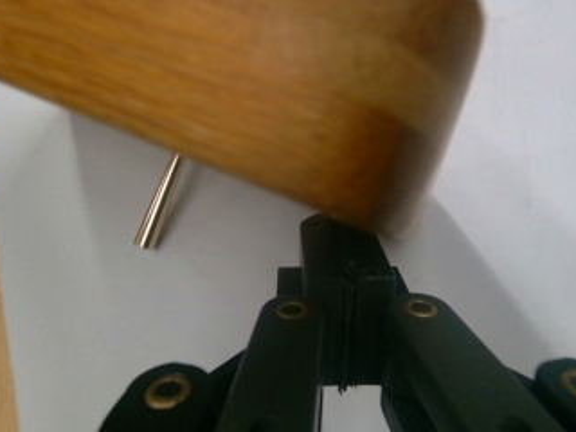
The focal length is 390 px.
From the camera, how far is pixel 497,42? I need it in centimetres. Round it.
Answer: roughly 17 cm
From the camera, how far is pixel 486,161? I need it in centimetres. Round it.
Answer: roughly 15 cm
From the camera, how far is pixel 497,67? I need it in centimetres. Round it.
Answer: roughly 17 cm
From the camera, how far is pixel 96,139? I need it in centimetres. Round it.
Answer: roughly 18 cm
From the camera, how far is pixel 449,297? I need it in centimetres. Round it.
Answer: roughly 13 cm
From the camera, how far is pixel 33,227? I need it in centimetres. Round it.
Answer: roughly 16 cm
